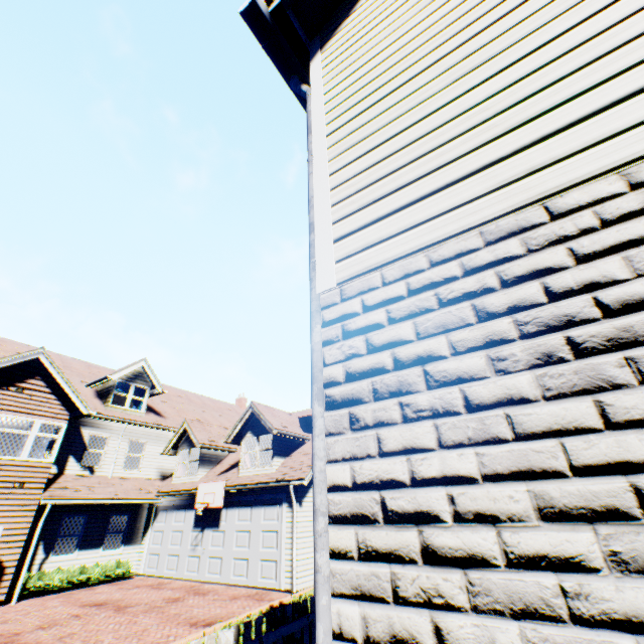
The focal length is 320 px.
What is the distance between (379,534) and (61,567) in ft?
63.3

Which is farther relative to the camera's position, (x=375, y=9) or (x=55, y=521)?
(x=55, y=521)

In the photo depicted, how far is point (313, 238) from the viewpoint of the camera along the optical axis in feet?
7.43

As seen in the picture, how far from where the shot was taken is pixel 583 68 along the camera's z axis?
61.0 inches

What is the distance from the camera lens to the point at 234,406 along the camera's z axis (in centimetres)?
3052

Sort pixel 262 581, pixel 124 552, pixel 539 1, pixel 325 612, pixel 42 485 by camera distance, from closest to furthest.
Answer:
pixel 325 612 → pixel 539 1 → pixel 262 581 → pixel 42 485 → pixel 124 552

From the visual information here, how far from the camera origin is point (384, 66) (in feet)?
8.46

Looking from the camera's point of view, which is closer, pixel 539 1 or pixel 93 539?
pixel 539 1

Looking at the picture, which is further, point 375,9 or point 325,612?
point 375,9

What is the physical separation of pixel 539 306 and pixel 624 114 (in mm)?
928

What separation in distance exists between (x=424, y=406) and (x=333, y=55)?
356cm

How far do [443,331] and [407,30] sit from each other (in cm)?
270

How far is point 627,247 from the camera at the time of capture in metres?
1.15

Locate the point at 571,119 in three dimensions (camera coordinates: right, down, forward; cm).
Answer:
(114, -93, 148)

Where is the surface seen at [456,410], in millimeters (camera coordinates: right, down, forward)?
(521, 341, 1248)

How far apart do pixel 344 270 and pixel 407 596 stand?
1485mm

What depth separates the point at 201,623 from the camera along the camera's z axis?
28.5ft

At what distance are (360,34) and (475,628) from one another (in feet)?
13.8

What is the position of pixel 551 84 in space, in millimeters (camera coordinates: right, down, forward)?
(1153, -1193, 1614)

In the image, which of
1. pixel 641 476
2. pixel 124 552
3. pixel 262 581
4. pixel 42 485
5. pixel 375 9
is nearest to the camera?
pixel 641 476

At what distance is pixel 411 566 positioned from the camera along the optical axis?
112 centimetres

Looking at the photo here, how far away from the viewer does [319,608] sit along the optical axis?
128cm

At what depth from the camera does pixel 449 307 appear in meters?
1.44
